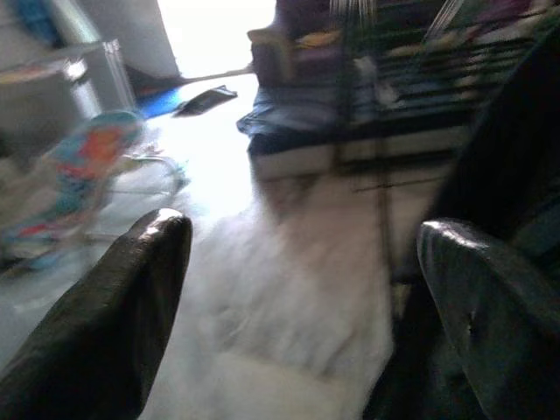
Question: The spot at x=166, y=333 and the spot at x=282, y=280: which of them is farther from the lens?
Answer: The spot at x=282, y=280

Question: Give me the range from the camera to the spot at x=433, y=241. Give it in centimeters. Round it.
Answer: 10 centimeters

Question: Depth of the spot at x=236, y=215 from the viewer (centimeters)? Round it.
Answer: 133 centimeters

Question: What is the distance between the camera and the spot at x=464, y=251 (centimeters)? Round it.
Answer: 8 centimeters

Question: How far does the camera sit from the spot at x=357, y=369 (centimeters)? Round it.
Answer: 84 centimeters

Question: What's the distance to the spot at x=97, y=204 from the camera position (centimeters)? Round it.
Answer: 112 centimeters

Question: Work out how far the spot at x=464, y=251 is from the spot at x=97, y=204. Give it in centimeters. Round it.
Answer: 121 centimeters

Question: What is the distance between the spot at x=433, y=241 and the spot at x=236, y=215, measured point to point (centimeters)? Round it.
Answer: 126 centimeters

